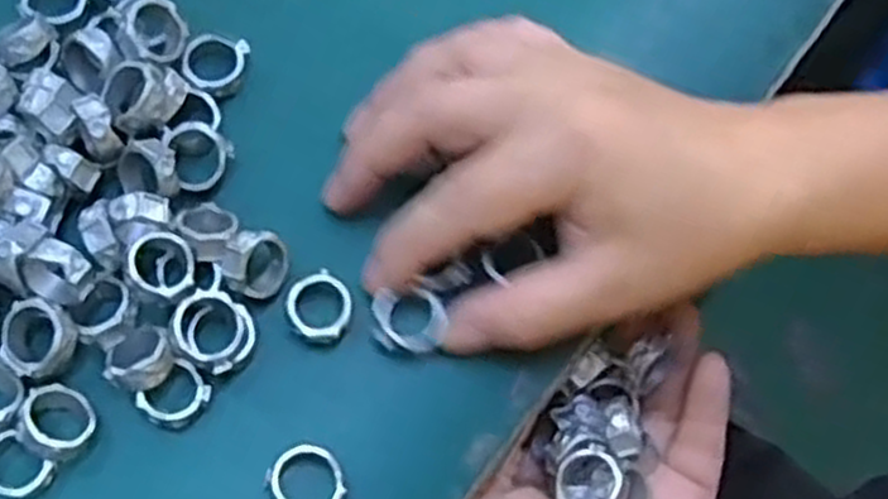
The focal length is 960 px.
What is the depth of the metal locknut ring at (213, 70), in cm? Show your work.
Edges: (181, 65), (246, 65)
Physical size ≈ 2.3 cm
Size in pixels = 246 - 181 = 65 px
Distance = focal length × physical size / size in pixels = 960 × 2.3 / 65 = 34.0 cm
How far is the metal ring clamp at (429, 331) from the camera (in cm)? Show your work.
Edges: (372, 315), (447, 315)
Physical size ≈ 2.4 cm
Size in pixels = 447 - 372 = 75 px
Distance = focal length × physical size / size in pixels = 960 × 2.4 / 75 = 30.7 cm
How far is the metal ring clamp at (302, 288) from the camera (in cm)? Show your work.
Edges: (323, 268), (323, 344)
Physical size ≈ 2.4 cm
Size in pixels = 344 - 268 = 76 px
Distance = focal length × physical size / size in pixels = 960 × 2.4 / 76 = 30.3 cm
